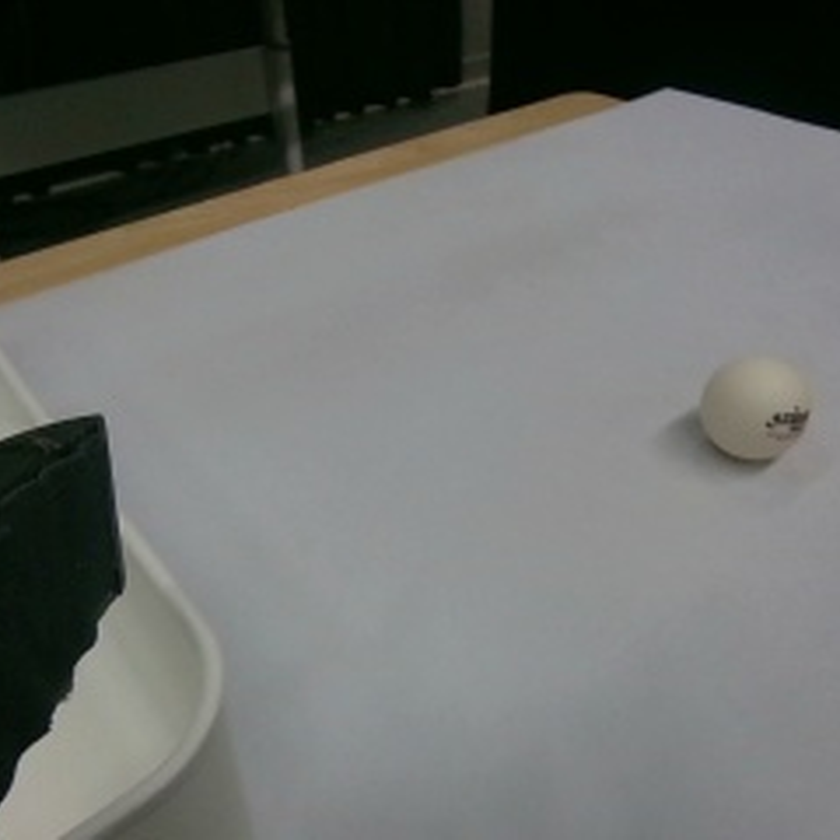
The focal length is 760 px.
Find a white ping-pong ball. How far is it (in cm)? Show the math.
Position in the image: (757, 393)
Edges: (756, 358), (756, 460)
Span in the image = 460 - 358 = 102 px
Real span: about 3.8 cm
Distance from the camera = focal length * real span / span in the image = 760 * 3.8 / 102 = 28.3 cm
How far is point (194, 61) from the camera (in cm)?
176.5
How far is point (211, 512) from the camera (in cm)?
28.3
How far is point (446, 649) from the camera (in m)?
0.236
